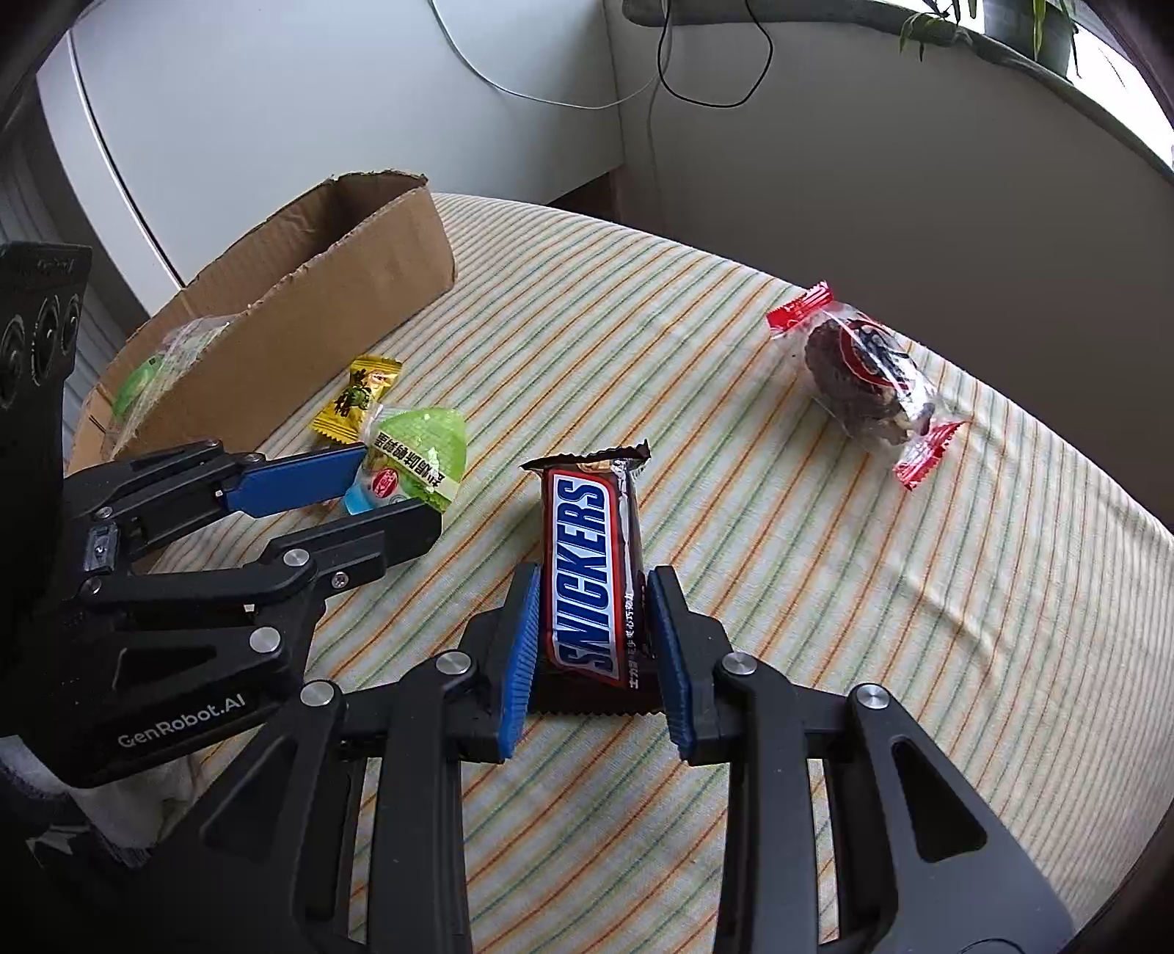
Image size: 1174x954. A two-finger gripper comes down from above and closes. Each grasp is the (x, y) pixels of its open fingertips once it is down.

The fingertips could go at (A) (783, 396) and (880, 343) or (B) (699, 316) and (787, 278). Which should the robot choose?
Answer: A

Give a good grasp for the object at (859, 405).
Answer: [[756, 335], [933, 490]]

